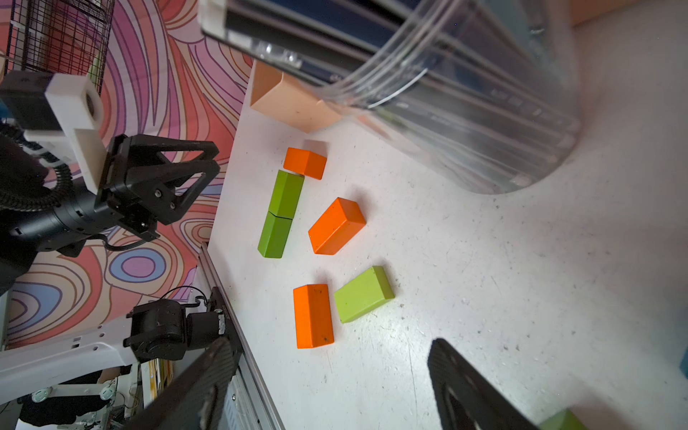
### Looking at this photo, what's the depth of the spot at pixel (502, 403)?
about 6.3 cm

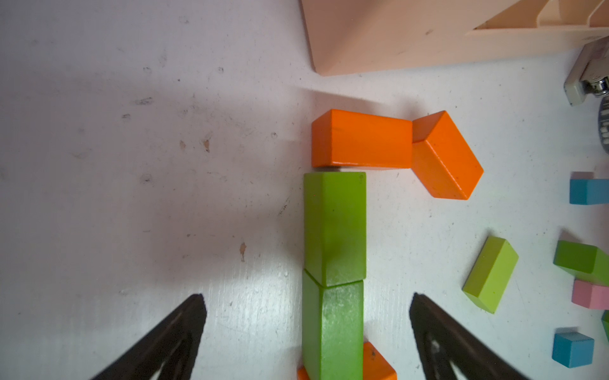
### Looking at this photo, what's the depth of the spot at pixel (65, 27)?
about 10.0 cm

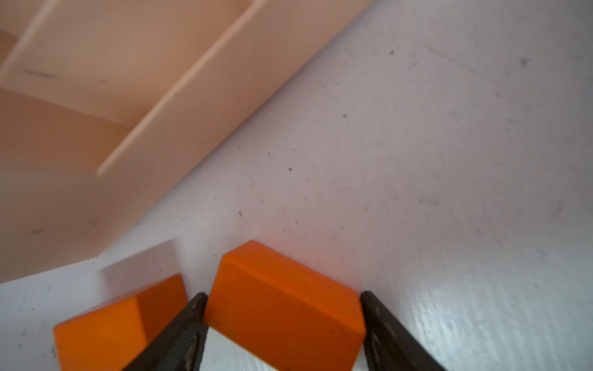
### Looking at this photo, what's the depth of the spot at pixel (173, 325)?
about 7.3 cm

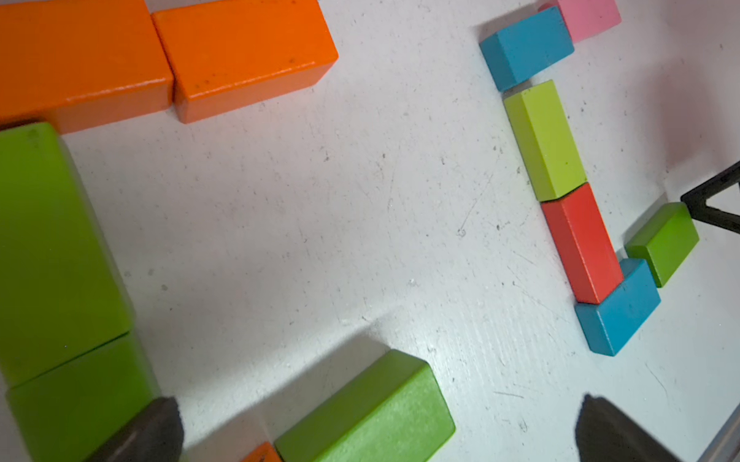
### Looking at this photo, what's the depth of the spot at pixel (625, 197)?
about 27.4 cm

